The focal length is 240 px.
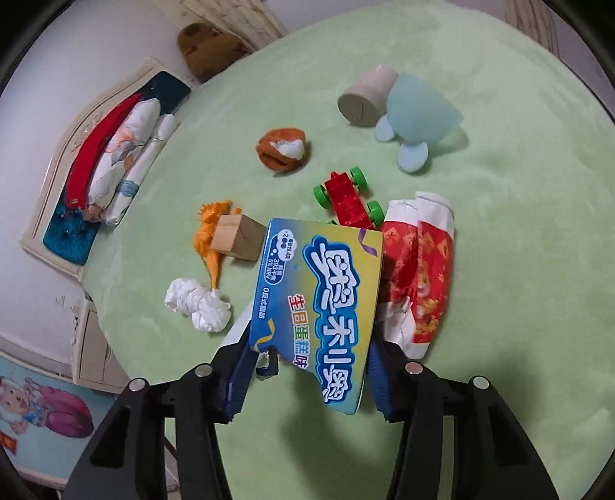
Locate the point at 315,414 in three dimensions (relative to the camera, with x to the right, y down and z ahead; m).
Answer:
(0.004, 0.093, 0.129)

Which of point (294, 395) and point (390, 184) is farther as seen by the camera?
point (390, 184)

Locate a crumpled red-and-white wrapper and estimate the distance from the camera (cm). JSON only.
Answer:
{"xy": [423, 269], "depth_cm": 10.7}

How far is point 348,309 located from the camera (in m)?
0.096

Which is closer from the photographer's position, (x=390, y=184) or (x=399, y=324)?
(x=399, y=324)

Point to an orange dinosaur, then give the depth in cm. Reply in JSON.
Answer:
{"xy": [210, 227], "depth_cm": 23.6}

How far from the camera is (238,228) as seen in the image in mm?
199

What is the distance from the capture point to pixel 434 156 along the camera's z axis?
16.0 cm

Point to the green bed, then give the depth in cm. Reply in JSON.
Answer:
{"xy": [500, 231], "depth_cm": 11.2}

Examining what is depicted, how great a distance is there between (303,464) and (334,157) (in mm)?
265

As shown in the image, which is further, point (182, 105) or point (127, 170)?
point (182, 105)

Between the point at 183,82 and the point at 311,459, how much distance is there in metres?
2.312

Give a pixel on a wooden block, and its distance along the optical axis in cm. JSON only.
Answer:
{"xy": [238, 237], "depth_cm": 19.9}

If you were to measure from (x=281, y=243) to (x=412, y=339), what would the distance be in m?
0.078

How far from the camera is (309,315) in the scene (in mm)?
98

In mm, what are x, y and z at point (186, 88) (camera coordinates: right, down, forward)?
(-1022, -1493, 1348)

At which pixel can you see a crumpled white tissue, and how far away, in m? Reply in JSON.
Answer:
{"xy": [198, 304], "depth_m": 0.190}

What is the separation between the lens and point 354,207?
0.160 metres

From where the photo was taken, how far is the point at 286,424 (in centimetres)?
13.5

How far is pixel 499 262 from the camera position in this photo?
0.106 m

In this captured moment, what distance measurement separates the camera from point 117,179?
0.778m

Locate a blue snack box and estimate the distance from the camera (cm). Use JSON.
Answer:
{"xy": [327, 277], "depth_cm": 10.1}

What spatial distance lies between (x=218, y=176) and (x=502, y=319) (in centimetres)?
39.8
